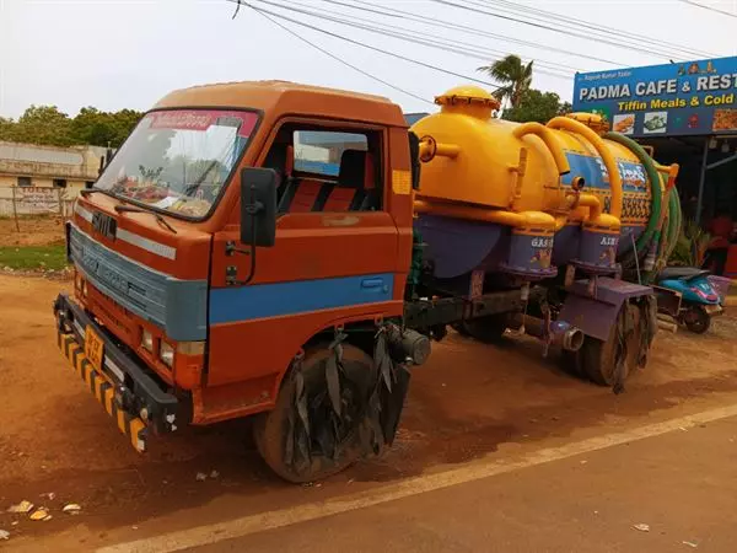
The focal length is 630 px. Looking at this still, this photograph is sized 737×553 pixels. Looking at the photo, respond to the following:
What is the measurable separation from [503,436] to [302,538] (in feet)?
8.17

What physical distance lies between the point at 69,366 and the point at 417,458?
3282 millimetres

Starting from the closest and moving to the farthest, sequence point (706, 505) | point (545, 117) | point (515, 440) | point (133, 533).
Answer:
point (133, 533), point (706, 505), point (515, 440), point (545, 117)

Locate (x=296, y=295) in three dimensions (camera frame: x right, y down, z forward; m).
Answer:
(-0.42, 0.11, 3.70)

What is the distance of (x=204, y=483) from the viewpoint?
13.5ft

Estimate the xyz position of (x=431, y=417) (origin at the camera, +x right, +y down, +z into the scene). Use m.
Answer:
(0.57, 1.27, 5.70)

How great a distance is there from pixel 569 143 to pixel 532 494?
12.6ft

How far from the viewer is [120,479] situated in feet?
13.1

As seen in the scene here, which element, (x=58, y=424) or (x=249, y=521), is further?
(x=58, y=424)

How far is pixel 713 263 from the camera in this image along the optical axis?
15828 millimetres

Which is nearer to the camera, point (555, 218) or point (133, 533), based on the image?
point (133, 533)

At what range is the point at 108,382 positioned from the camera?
384cm

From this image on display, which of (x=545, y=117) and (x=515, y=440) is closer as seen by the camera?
(x=515, y=440)

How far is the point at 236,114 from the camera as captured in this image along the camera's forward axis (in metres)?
3.68

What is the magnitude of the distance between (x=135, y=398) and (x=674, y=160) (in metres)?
17.0

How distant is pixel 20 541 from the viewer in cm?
330

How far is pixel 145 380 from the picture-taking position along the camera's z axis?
3512mm

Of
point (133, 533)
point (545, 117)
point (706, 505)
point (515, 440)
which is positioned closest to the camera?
point (133, 533)

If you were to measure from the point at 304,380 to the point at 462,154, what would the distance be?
2783 mm

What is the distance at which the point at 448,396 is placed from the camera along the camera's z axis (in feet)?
20.6

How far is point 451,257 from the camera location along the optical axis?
19.9 ft

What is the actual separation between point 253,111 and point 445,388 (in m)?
3.85

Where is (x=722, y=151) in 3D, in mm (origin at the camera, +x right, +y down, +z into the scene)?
(8087, -2845, 14406)
